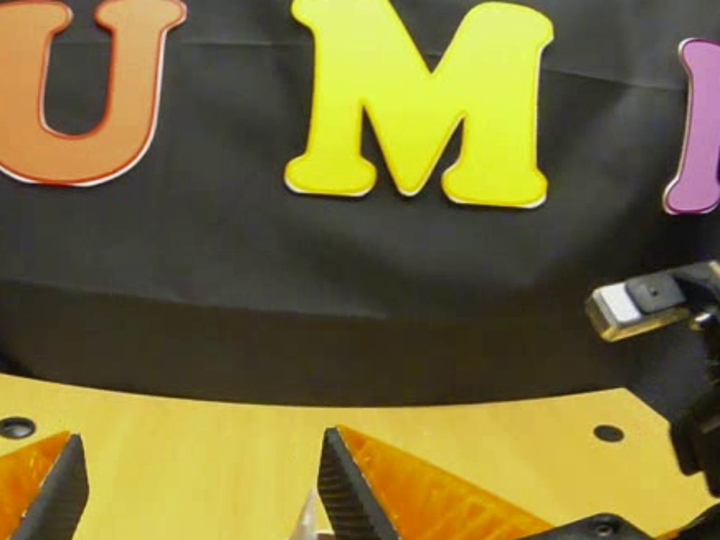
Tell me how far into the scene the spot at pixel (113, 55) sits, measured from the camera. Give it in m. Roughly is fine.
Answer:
0.53 metres from the camera.
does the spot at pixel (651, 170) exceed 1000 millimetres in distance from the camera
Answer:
no
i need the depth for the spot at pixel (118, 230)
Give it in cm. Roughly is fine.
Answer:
Depth: 58 centimetres.
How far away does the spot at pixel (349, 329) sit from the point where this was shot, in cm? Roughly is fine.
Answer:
Maybe 67 centimetres.
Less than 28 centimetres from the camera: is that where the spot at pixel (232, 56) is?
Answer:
no
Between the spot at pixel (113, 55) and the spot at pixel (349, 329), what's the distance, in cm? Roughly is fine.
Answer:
approx 49 centimetres
